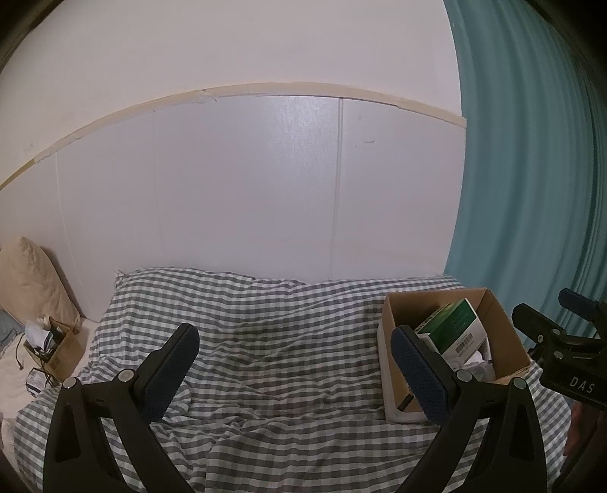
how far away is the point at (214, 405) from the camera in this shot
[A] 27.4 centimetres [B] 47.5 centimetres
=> [A]
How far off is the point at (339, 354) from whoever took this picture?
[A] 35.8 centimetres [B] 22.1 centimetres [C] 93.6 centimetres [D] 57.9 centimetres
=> [A]
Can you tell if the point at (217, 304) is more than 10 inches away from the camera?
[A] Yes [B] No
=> [A]
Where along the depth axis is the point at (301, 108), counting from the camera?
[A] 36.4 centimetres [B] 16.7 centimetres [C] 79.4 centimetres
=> [A]
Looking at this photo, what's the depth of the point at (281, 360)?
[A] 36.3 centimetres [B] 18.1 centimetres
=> [A]
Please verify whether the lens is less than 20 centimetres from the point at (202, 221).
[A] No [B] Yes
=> [A]
